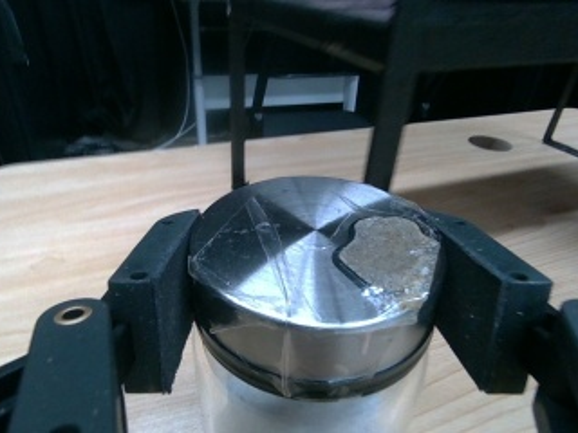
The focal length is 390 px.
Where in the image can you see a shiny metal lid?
(311, 271)

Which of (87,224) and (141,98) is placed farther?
(141,98)

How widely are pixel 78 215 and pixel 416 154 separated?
0.25 metres

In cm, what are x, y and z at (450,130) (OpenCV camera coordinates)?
(15.5, -8.2, 38.3)

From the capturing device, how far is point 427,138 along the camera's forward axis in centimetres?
35.5

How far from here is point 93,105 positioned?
1.53 meters

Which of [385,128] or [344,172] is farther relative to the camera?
[344,172]

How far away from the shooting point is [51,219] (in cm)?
21.0

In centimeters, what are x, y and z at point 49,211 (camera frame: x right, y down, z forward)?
(-13.7, -0.3, 21.5)

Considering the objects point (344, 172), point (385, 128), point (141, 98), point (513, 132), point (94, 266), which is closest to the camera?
point (385, 128)

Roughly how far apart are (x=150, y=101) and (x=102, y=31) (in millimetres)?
304

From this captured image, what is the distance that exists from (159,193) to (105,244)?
5.5 centimetres

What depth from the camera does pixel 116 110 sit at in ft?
5.11

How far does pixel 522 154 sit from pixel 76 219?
0.34 m

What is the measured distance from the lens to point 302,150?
0.31 meters

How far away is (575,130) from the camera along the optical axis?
40.8cm

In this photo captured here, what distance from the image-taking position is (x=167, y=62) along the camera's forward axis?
60.31 inches

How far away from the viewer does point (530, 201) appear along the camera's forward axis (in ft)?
0.84
